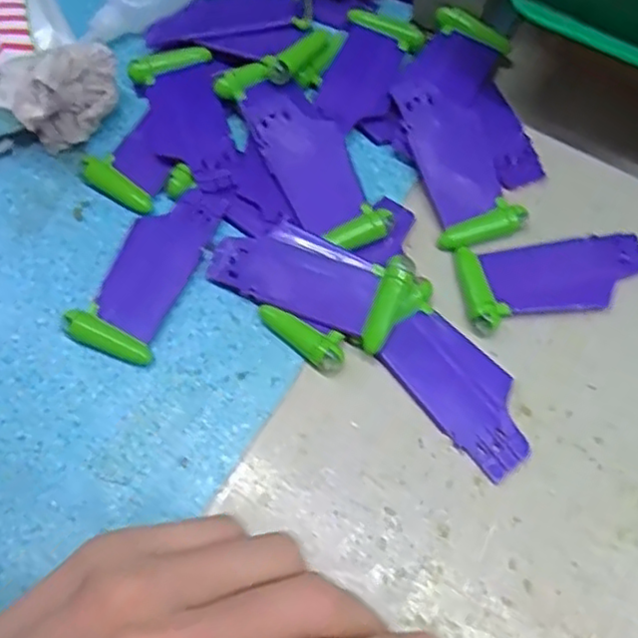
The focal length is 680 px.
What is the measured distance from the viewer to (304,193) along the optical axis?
1.069 feet

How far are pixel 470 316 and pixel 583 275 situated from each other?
5.9 centimetres

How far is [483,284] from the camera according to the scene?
1.030 feet

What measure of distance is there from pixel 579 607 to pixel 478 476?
0.061 m

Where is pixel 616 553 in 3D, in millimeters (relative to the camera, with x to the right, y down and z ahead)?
(119, 94, 273)

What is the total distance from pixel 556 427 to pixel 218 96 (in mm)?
228

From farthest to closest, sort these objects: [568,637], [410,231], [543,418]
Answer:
[410,231] > [543,418] > [568,637]

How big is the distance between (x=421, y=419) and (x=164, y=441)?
0.365 feet

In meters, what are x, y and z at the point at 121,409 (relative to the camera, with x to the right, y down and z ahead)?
(-0.087, 0.040, 0.299)

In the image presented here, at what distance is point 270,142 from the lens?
0.334 meters

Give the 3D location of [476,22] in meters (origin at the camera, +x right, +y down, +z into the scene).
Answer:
(0.083, -0.156, 0.358)

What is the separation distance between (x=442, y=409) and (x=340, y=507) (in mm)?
60

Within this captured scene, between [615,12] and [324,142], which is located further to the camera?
[324,142]

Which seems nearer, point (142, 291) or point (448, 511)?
point (448, 511)

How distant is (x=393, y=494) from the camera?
285 millimetres

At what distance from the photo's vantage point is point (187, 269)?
0.322 metres

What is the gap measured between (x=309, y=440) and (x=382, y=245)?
98 millimetres

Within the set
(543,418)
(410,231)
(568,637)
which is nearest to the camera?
(568,637)

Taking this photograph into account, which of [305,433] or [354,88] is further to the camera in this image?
[354,88]

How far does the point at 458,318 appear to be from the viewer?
31.2 centimetres

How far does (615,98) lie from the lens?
0.377 meters

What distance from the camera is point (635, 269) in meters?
0.320

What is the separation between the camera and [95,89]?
0.336 meters
